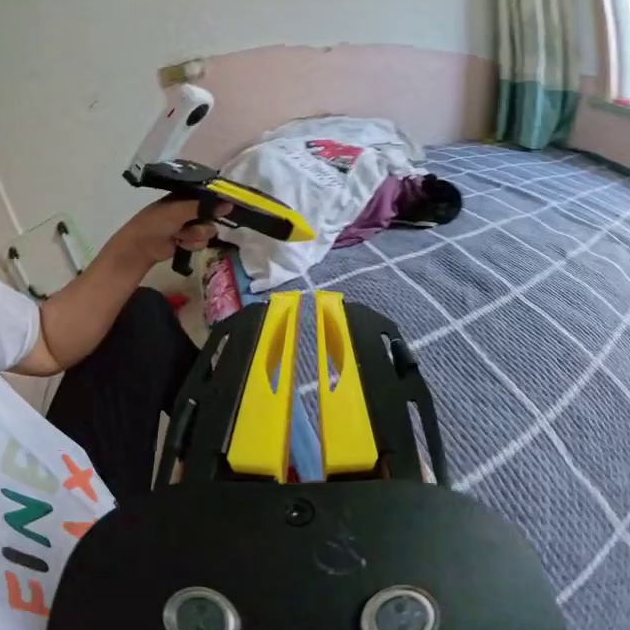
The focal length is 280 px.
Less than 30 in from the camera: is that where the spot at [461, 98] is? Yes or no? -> no
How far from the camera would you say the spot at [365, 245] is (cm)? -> approx. 59 cm
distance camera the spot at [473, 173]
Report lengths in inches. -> approx. 36 in
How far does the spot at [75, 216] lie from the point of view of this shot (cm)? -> approx. 102 cm
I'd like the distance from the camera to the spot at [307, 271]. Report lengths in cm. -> approx. 51 cm
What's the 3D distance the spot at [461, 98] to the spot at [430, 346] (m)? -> approx. 1.82 m
